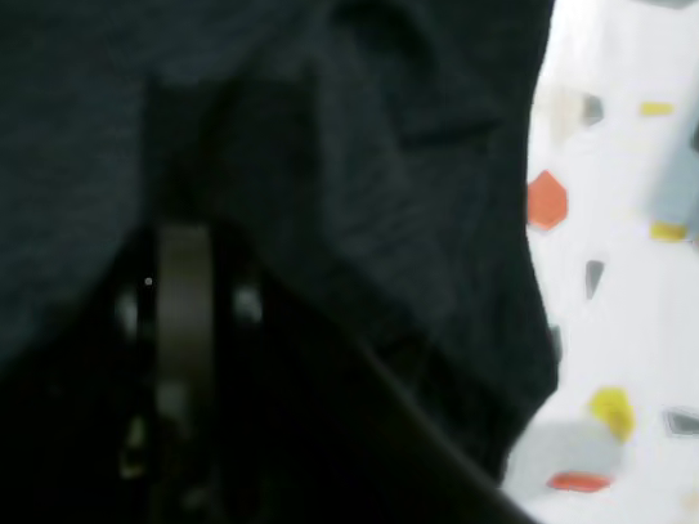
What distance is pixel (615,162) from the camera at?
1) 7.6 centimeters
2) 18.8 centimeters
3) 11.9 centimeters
2) 18.8 centimeters
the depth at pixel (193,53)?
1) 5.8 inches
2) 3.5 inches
1) 5.8 inches
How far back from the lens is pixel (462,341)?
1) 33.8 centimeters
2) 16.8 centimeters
2) 16.8 centimeters
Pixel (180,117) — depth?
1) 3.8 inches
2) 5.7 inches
2) 5.7 inches
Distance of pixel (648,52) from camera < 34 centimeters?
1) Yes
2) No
1) Yes
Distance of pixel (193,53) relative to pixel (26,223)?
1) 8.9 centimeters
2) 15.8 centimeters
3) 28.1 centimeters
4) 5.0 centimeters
4) 5.0 centimeters
